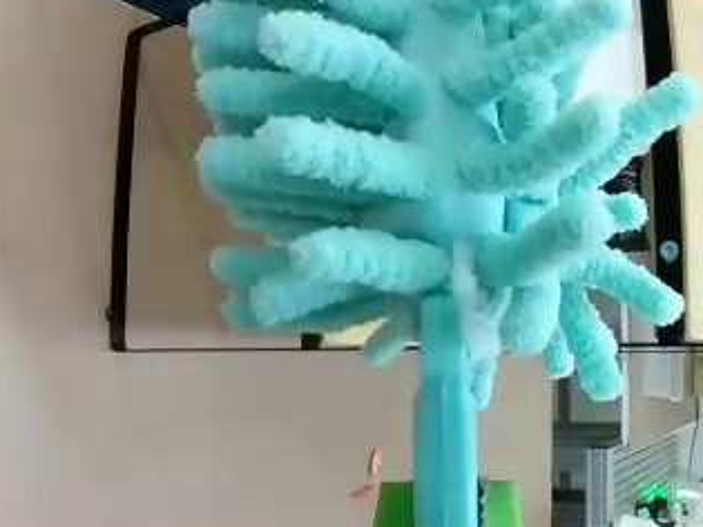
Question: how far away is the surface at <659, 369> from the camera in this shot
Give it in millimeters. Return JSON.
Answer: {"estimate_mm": 2180}

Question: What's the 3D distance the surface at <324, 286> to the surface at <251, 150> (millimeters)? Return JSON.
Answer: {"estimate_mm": 22}

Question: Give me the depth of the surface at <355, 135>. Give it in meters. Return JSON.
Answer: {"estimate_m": 0.108}

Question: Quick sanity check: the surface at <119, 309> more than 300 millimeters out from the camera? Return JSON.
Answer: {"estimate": true}

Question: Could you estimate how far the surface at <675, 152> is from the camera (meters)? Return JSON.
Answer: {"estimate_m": 0.309}

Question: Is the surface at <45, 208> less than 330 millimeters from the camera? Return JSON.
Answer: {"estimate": false}

